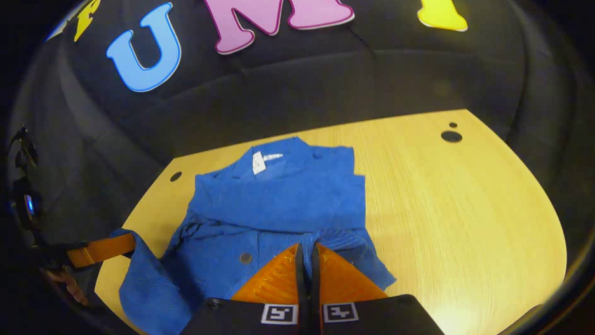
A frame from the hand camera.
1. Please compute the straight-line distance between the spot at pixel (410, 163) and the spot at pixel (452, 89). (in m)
0.336 m
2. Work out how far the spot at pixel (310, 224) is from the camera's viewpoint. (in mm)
300 mm
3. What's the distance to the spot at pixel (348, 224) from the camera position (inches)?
11.0 in
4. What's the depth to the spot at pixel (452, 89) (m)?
0.424 m
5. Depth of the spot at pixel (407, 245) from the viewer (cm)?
23.7 cm
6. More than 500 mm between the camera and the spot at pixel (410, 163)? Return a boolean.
False
